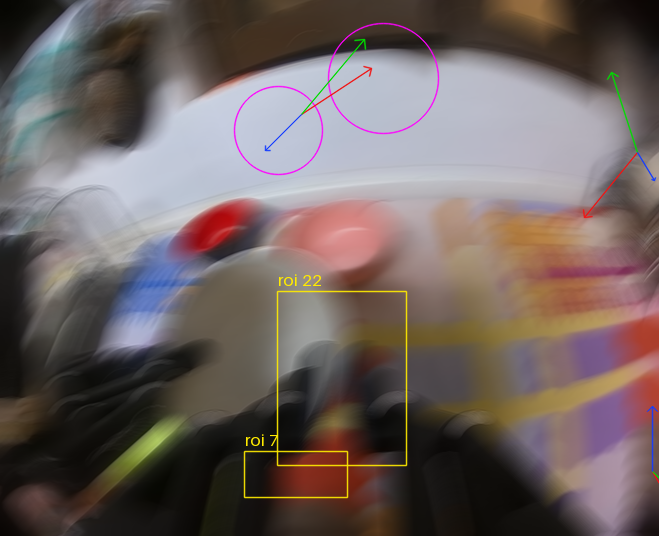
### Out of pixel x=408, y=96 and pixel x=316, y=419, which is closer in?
Pixel x=316, y=419.

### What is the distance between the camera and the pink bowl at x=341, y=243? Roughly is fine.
32 cm.

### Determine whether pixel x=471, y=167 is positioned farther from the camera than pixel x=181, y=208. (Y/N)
N.

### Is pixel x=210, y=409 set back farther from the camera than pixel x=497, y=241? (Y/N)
N.

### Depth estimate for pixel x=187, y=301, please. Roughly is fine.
16 cm.

